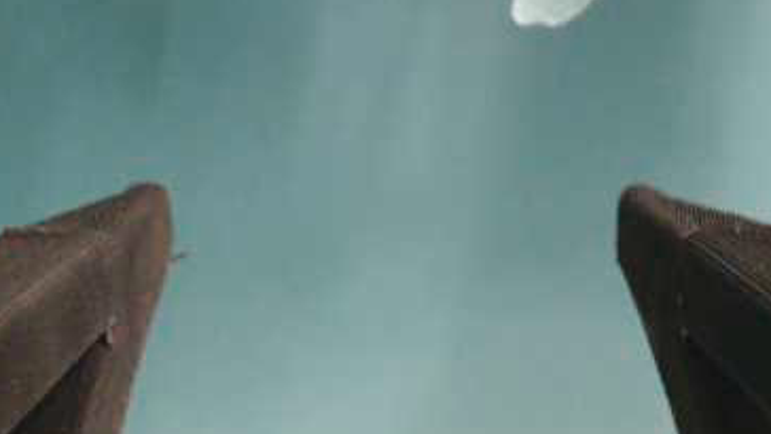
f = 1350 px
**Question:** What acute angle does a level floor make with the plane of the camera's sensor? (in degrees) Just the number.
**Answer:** 5

